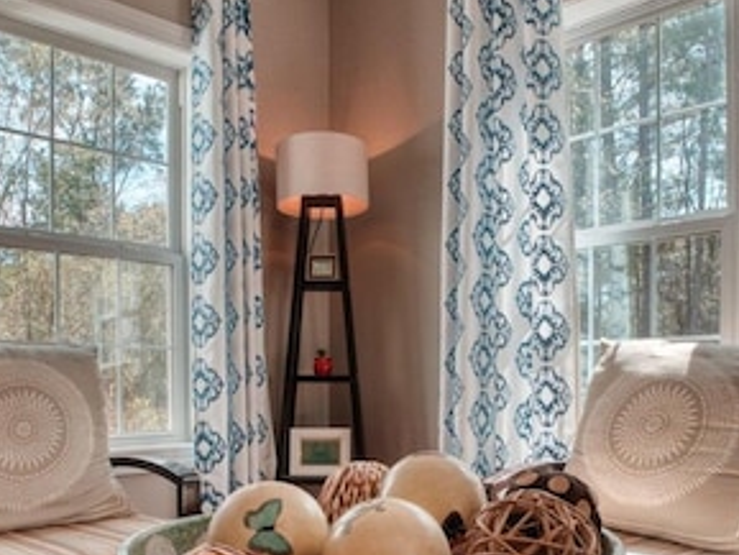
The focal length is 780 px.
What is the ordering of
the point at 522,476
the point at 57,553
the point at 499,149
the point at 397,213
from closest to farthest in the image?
the point at 522,476, the point at 57,553, the point at 499,149, the point at 397,213

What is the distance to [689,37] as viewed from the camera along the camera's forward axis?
258cm

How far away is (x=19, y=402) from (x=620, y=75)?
2173 millimetres

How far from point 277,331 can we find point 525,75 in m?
1.46

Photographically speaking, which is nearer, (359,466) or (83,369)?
(359,466)

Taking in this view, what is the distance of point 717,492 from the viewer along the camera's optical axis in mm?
1788

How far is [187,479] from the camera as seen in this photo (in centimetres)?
215

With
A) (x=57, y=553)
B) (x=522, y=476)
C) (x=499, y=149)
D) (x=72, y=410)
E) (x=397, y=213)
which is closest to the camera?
(x=522, y=476)

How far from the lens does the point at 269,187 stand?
3381 mm

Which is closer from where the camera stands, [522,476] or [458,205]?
[522,476]

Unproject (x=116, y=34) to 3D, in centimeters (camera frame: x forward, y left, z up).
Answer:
(299, 91, 86)

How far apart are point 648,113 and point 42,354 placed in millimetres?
2051

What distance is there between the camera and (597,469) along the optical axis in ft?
6.52

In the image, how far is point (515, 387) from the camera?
2543 mm

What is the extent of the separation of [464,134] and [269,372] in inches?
50.4

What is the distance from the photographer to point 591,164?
2776 mm

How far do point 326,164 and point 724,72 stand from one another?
1.38 meters

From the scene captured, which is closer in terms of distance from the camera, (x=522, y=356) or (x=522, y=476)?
(x=522, y=476)

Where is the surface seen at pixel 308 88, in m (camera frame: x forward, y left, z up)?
(3.58, 0.26, 0.82)

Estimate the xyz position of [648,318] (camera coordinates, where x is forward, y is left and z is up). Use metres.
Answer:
(2.57, -0.93, -0.14)

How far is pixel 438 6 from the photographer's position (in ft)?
10.5

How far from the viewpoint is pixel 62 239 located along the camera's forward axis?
288 centimetres

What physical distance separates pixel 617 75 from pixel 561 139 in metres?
0.41
